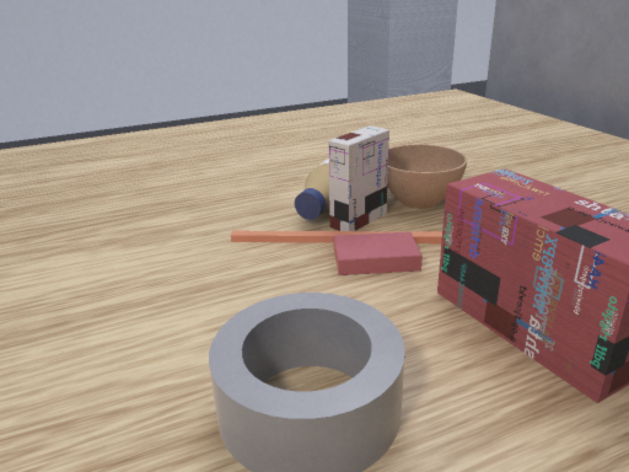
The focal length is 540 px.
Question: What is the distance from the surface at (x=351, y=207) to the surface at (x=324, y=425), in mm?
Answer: 297

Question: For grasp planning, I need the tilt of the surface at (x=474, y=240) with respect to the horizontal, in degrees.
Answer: 90

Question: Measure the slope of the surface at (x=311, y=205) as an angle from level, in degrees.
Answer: 89

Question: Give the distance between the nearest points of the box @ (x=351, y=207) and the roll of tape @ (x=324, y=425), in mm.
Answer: 182

